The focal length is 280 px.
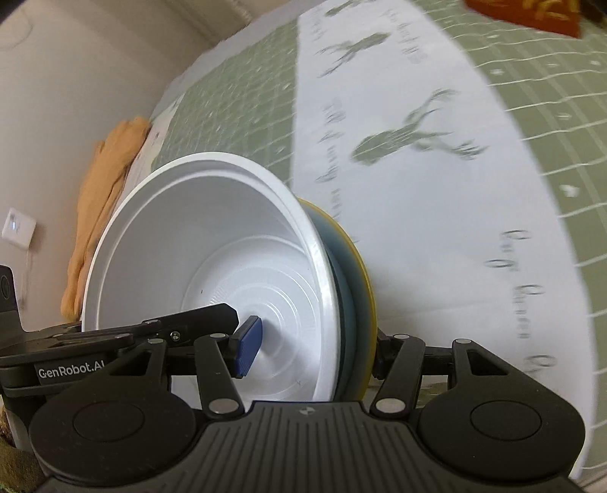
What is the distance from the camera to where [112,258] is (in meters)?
0.134

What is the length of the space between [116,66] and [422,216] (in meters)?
1.773

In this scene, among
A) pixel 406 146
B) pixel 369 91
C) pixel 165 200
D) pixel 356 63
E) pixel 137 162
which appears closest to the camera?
pixel 165 200

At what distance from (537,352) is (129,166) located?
4.292 ft

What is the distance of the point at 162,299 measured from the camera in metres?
0.153

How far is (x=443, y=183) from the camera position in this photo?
253 millimetres

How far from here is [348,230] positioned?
29.9 centimetres

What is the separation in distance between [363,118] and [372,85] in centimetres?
7.4

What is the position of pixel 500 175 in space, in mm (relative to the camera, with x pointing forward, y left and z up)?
(220, -188, 77)

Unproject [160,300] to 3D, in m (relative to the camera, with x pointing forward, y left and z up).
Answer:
(0.153, 0.088, -0.028)

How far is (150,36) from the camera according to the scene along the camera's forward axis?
47.96 inches

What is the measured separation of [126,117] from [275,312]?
5.223 feet

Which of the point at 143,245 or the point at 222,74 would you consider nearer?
the point at 143,245

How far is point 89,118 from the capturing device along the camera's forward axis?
0.978 meters

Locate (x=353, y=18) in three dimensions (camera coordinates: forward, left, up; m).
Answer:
(0.480, -0.108, 0.551)

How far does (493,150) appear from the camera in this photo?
230mm

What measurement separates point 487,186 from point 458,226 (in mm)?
53

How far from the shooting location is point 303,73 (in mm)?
477

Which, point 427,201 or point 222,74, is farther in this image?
point 222,74

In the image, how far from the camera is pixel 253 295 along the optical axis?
150 mm

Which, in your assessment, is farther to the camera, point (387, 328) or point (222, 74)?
point (222, 74)

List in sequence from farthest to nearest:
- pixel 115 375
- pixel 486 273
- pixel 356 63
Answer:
1. pixel 356 63
2. pixel 486 273
3. pixel 115 375
